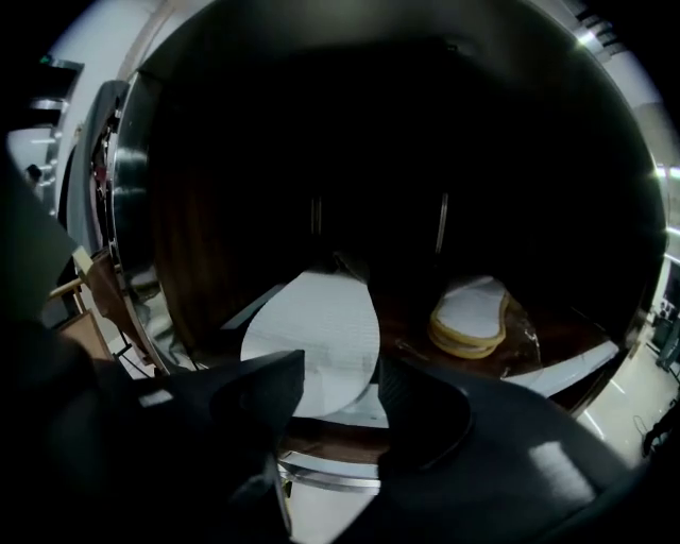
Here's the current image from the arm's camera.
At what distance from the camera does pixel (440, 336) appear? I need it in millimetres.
Roughly 148mm from the viewpoint.

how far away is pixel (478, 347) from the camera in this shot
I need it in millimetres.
The depth is 122mm.

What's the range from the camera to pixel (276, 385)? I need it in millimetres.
Close to 62mm.

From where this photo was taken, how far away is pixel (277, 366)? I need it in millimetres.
Roughly 63mm from the viewpoint.

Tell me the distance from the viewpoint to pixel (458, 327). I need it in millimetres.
That's 143mm.

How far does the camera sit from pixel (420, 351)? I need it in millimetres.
About 146mm from the camera.

